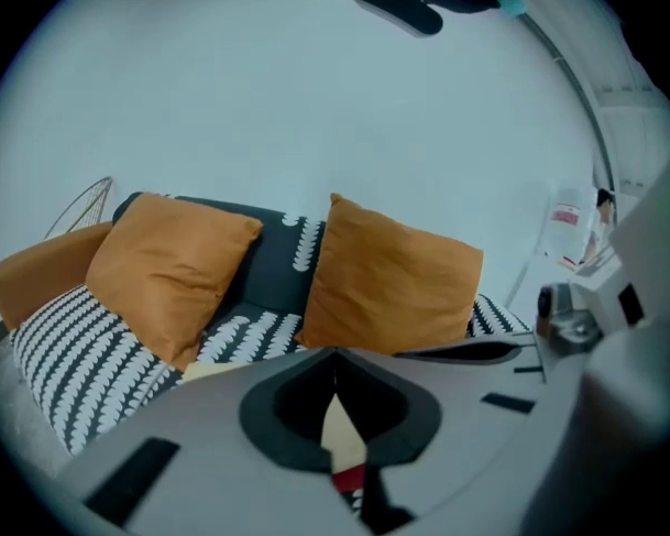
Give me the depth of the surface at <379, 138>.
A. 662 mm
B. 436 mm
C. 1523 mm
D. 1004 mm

B

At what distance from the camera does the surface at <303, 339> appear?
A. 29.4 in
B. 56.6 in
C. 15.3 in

C

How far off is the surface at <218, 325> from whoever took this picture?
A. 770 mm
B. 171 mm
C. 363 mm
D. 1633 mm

C

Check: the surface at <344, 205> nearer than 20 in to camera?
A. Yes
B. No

A

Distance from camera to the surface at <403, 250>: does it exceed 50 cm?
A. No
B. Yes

A

